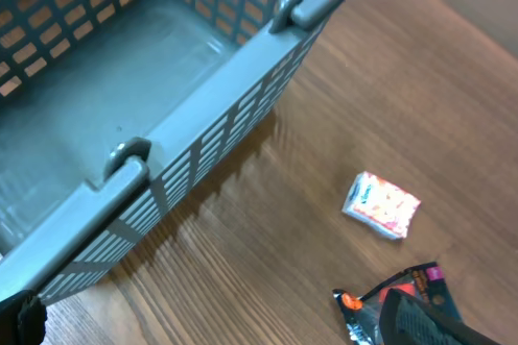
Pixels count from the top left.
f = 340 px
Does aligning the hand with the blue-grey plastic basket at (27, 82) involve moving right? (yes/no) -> No
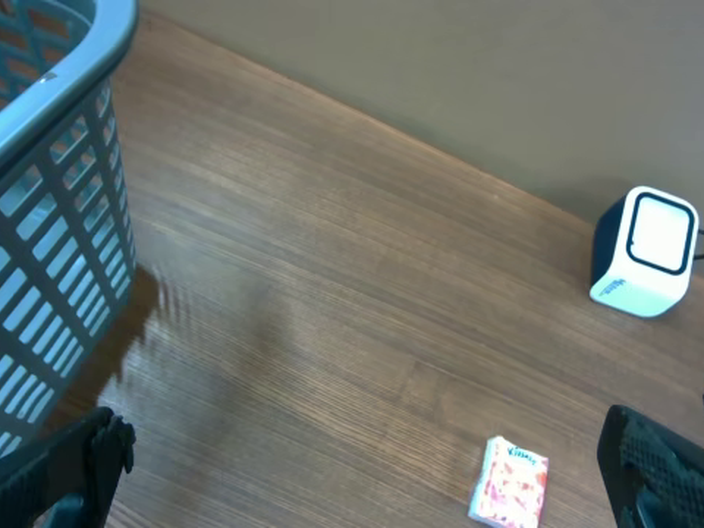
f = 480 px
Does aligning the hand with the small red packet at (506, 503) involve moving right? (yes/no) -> Yes
